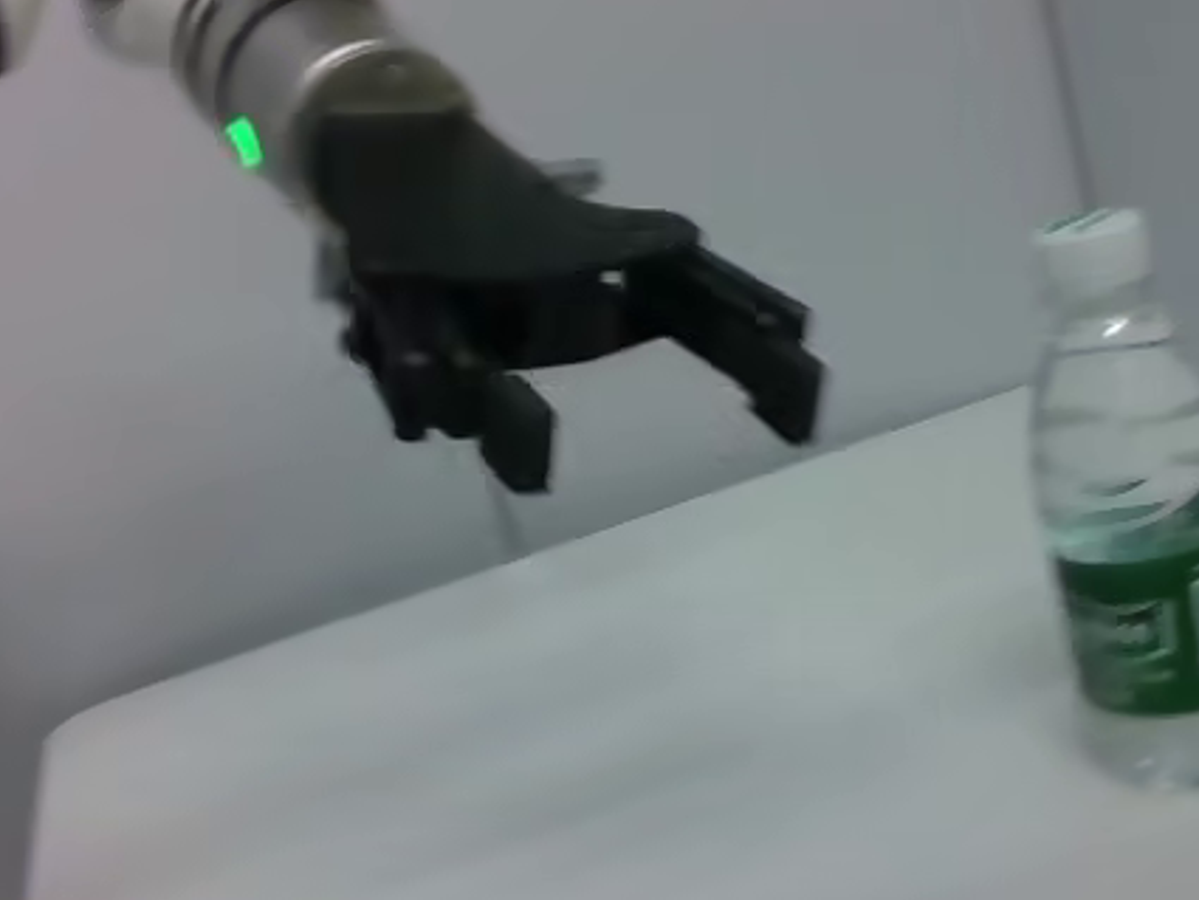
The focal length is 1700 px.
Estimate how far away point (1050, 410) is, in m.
0.512
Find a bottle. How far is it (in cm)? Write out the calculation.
Position in the image: (1135, 464)
Edge pixels: (1083, 214), (1197, 787)
Apparent size = sqrt((1197 - 1083)**2 + (787 - 214)**2) = 584 px
Actual size ~ 18.2 cm
Distance from the camera = focal length * actual size / apparent size = 1700 * 18.2 / 584 = 53.0 cm
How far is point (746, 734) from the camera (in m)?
0.648
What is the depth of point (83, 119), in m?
0.811
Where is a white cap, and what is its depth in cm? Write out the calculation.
Position in the image: (1096, 252)
Edge pixels: (1041, 266), (1147, 240)
Apparent size = sqrt((1147 - 1041)**2 + (266 - 240)**2) = 109 px
Actual size ~ 3.0 cm
Distance from the camera = focal length * actual size / apparent size = 1700 * 3.0 / 109 = 46.8 cm
